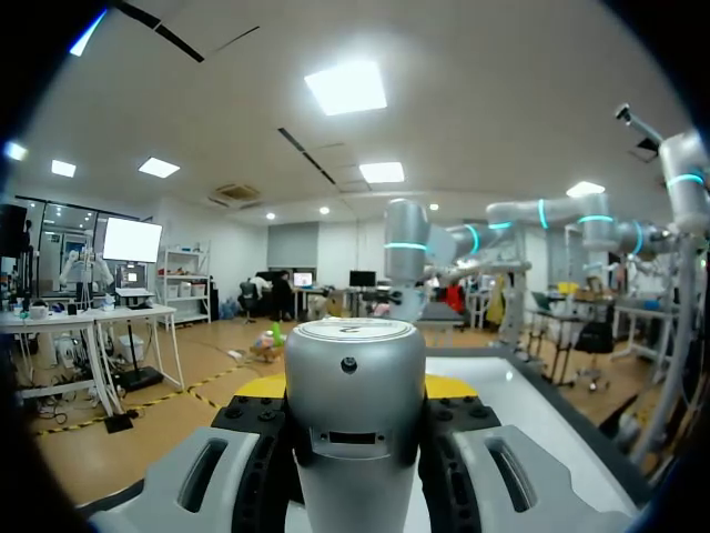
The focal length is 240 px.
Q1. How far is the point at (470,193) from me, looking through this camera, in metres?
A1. 3.683m from the camera.

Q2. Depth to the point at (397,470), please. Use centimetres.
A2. 6.6cm, roughly.

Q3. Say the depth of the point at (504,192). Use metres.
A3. 3.442m, roughly.

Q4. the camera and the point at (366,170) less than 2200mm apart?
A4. Nope.

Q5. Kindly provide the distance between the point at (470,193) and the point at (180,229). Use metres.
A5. I'd say 5.671m.

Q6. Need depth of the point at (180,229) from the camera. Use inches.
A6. The camera is 146.1in from the point at (180,229).

